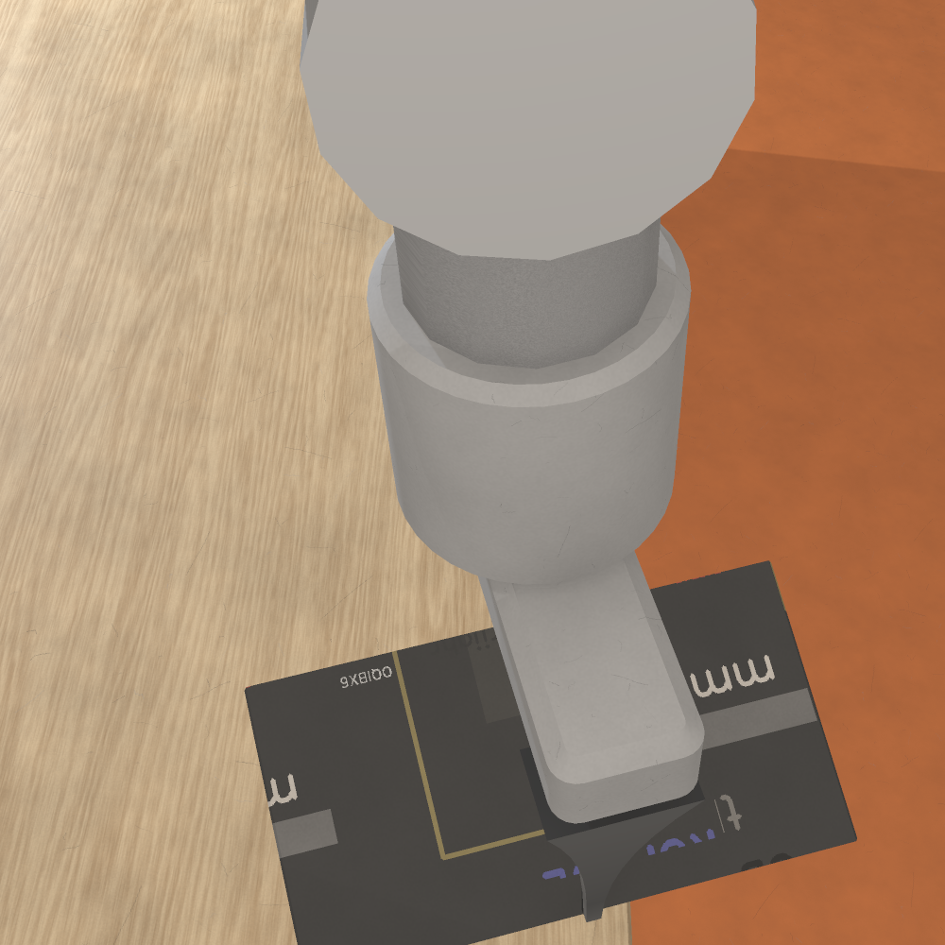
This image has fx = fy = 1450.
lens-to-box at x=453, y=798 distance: 43 cm
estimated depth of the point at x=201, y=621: 68 cm
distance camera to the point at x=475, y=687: 44 cm
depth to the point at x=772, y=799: 44 cm
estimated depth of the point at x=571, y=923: 60 cm
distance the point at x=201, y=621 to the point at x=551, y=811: 39 cm
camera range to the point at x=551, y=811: 32 cm
